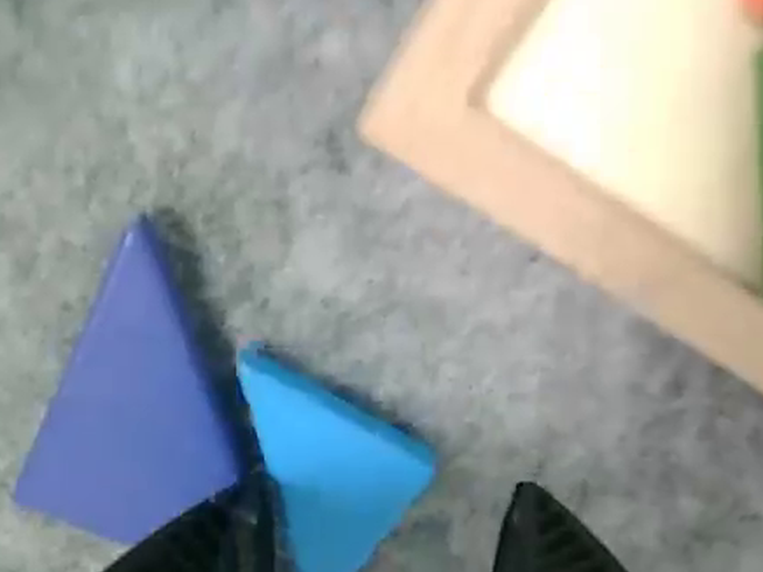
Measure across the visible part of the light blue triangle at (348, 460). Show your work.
Physical size ≈ 2.3 cm
Edge pixels: (276, 481), (424, 440)
Apparent size = sqrt((424 - 276)^2 + (481 - 440)^2) = 154 px
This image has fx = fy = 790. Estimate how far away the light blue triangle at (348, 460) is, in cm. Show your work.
Distance from the camera = focal length * physical size / apparent size = 790 * 2.3 / 154 = 11.8 cm
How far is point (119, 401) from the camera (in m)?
0.111
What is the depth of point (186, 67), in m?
0.103
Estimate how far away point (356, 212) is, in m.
0.111
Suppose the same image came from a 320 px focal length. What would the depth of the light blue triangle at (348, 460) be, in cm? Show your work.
Distance from the camera = focal length * physical size / apparent size = 320 * 2.3 / 154 = 4.8 cm
